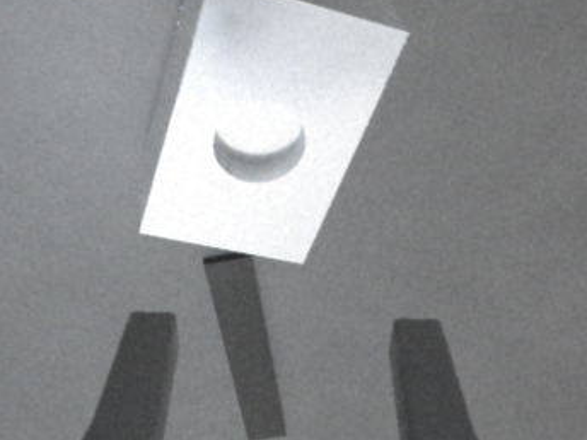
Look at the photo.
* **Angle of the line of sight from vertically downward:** 38°
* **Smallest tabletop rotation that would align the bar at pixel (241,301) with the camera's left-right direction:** 83°
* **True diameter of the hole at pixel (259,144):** 0.03 metres
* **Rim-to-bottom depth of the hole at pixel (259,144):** 0.01 metres
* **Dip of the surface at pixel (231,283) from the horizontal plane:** 0°
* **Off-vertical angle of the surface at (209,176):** 90°
